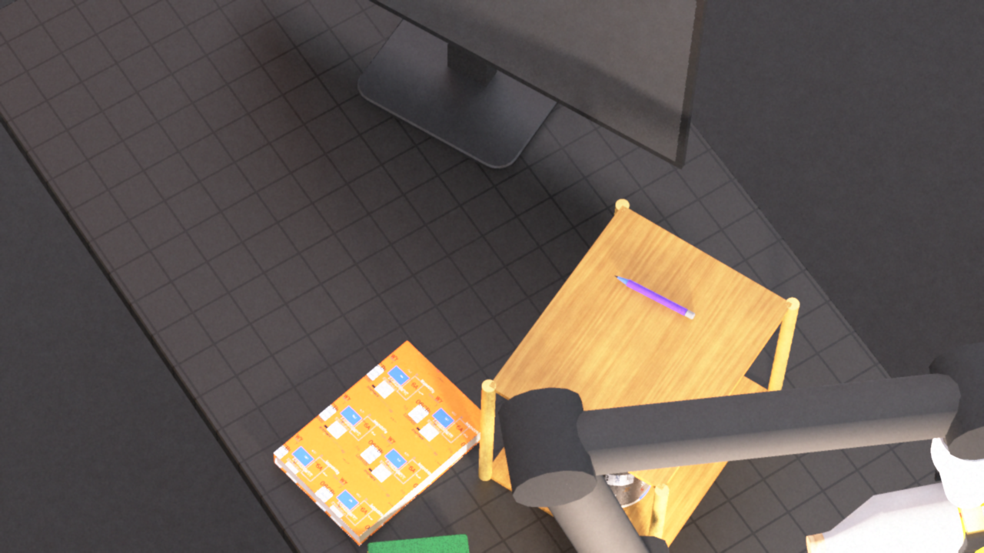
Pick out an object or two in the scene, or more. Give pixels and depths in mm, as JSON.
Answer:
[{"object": "book", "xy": [381, 442], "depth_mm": 4000}]

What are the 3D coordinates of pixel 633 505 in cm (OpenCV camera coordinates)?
(16.0, 26.1, 399.2)

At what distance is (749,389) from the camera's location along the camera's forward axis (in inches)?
159.97

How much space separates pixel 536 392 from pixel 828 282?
73.52 inches

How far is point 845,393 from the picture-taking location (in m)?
3.418

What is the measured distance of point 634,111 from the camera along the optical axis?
4.060 m

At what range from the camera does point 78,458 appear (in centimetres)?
503.0

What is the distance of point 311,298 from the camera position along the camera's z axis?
411.3 centimetres

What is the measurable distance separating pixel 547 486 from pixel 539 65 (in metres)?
0.859

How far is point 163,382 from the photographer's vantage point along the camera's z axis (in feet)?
16.696

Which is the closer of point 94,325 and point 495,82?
point 495,82

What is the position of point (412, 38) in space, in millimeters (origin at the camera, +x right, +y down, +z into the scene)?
(-97, -290, 4270)

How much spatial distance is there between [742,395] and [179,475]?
1754mm

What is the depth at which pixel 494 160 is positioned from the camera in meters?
4.193

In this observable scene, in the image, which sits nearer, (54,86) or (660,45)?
(660,45)

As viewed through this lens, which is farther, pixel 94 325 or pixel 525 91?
pixel 94 325

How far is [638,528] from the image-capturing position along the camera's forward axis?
3.979 metres

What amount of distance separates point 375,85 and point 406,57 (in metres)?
0.055
